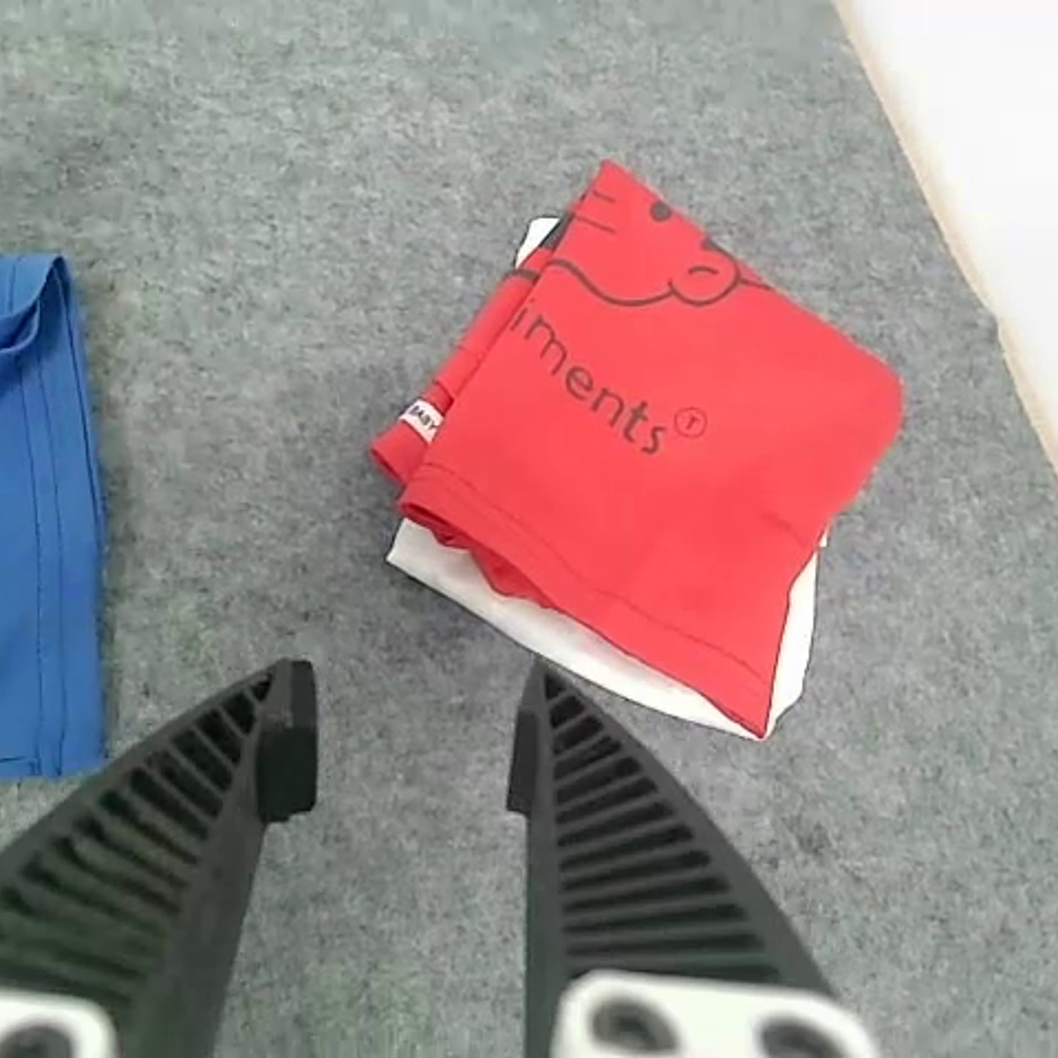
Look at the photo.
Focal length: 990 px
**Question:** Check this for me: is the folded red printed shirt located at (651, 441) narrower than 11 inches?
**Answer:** yep

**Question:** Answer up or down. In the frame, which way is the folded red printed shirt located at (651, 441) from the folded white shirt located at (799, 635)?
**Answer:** up

